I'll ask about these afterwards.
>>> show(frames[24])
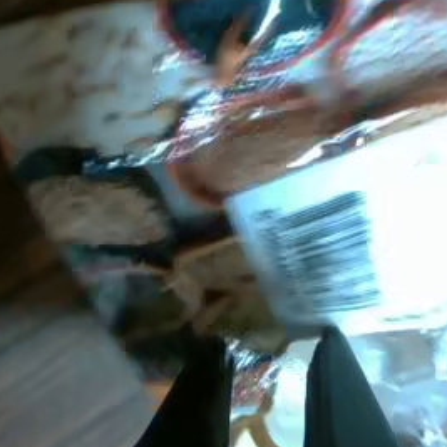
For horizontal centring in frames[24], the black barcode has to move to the left.
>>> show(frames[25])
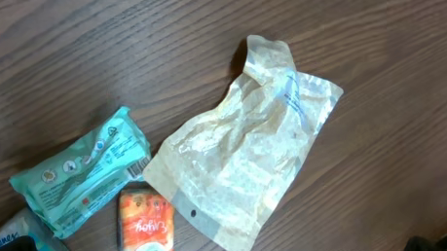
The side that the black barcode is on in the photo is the left.
